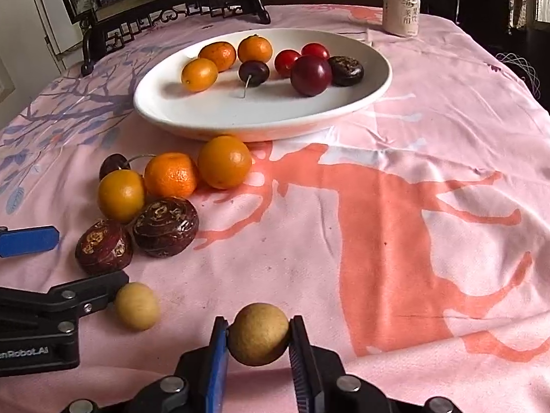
- A horizontal line sweeps up the photo from the bottom edge. Which of the red fruit at (310, 76) or the small tan fruit at (260, 329) does it touch first?
- The small tan fruit.
- A shout from the camera bounces off each object. Which of the small tan fruit at (260, 329) or the red fruit at (310, 76) sends its echo back quicker?
- The small tan fruit.
- A curtain is raised over the photo from its bottom edge. Which of the red fruit at (310, 76) or the small tan fruit at (260, 329) gets covered first?
- The small tan fruit.
